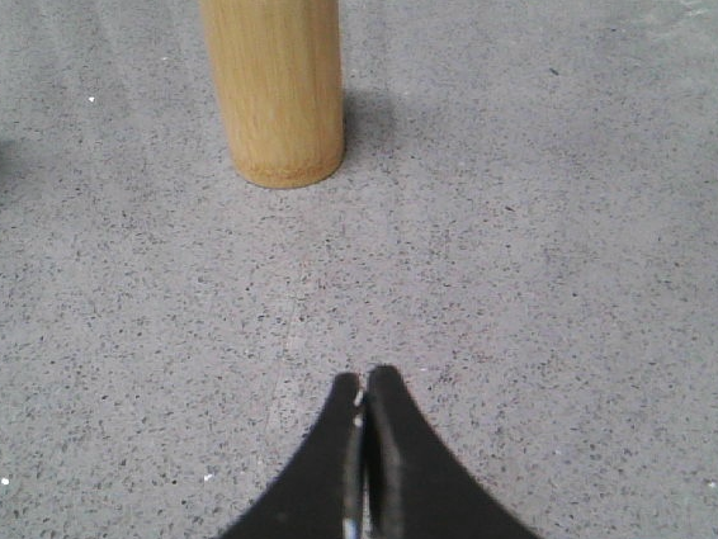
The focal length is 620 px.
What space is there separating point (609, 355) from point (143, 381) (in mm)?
234

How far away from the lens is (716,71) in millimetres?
500

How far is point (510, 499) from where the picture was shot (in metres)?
0.27

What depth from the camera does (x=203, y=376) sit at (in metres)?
0.31

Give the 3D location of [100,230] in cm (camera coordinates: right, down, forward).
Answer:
(-15.8, -2.4, 38.4)

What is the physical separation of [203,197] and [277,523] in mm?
354

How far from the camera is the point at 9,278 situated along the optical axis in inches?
14.12

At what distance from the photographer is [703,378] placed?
1.020 feet

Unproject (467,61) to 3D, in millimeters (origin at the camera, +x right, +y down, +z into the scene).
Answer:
(90, -173, 516)

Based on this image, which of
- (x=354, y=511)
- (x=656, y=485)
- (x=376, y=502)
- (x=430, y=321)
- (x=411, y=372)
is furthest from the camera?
(x=430, y=321)

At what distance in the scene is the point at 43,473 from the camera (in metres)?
0.28

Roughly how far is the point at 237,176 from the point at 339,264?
0.10 metres

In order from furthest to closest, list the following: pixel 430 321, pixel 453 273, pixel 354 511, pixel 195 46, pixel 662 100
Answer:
1. pixel 195 46
2. pixel 662 100
3. pixel 453 273
4. pixel 430 321
5. pixel 354 511

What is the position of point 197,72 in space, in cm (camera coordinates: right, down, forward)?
(-13.1, -15.9, 50.4)

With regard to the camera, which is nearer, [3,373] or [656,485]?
[656,485]

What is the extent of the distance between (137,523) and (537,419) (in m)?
0.18

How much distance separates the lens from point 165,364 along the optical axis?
31.9 centimetres

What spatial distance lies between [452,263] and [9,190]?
28.9 cm

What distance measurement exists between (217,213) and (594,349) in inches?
9.19

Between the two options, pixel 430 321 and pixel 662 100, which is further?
pixel 662 100

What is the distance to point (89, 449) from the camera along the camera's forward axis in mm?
290

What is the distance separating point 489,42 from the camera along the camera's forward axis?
536 millimetres

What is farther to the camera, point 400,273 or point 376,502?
point 400,273
